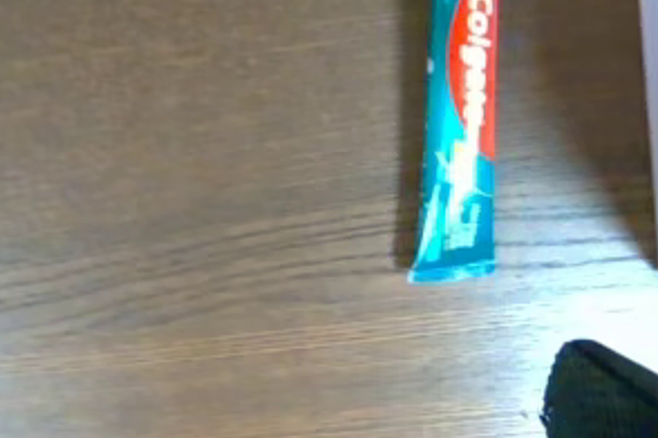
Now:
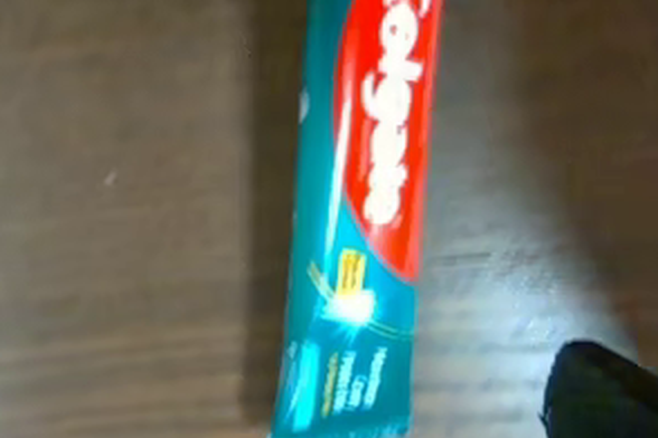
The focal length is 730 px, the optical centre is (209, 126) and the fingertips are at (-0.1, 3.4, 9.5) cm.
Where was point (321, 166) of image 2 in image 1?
[439, 96]
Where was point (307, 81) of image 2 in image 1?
[431, 53]
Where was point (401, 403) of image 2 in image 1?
[489, 247]
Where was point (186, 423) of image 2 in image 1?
[361, 271]
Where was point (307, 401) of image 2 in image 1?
[436, 240]
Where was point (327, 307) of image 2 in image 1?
[446, 174]
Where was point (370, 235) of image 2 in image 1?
[467, 130]
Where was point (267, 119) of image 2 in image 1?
[410, 79]
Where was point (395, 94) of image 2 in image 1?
[478, 53]
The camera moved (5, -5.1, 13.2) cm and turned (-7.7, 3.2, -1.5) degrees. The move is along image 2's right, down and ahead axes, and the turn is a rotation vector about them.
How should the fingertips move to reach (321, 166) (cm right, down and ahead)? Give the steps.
In image 1: (439, 96)
Lens distortion: small
With the camera's turn undone = (439, 96) rotated by (7.7, -3.2, 1.5) degrees = (400, 3)
Disparity in y = 3 − 166 = -163 px
Pixels from centre = 3 − 126 = -123 px
Depth = (focal length × move down − pixels from centre × move ahead) ÷ disparity = (730 × (-5.1) − (-123) × 13.2) ÷ (-163) = (-3723 − (-1623.6)) ÷ (-163) = -2099.4 ÷ (-163) = 12.9 cm
Right of the camera = (x − centre x) × depth ÷ focal length = (321 − 209) × 12.9 ÷ 730 = 2.0 cm
Down from the camera = (y − centre y) × depth ÷ focal length = (166 − 126) × 12.9 ÷ 730 = 0.7 cm
Offset = (right, down, depth) − fingertips = (2.0, 0.7, 12.9) − (-0.1, 3.4, 9.5) = (2.1, -2.7, 3.4) cm
Is that point where the fingertips would close? no
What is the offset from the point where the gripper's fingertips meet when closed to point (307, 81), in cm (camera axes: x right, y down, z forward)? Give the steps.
In image 1: (431, 53)
Lens distortion: small
With the camera's turn undone = (431, 53) rotated by (7.7, -3.2, 1.5) degrees = (395, -41)
Disparity in y = -41 − 81 = -122 px
Pixels from centre = -41 − 126 = -167 px
Depth = (focal length × move down − pixels from centre × move ahead) ÷ disparity = (730 × (-5.1) − (-167) × 13.2) ÷ (-122) = (-3723 − (-2204.4)) ÷ (-122) = -1518.6 ÷ (-122) = 12.4 cm
Right of the camera = (x − centre x) × depth ÷ focal length = (307 − 209) × 12.4 ÷ 730 = 1.7 cm
Down from the camera = (y − centre y) × depth ÷ focal length = (81 − 126) × 12.4 ÷ 730 = -0.8 cm
Offset = (right, down, depth) − fingertips = (1.7, -0.8, 12.4) − (-0.1, 3.4, 9.5) = (1.8, -4.2, 2.9) cm
Is that point where the fingertips would close? no
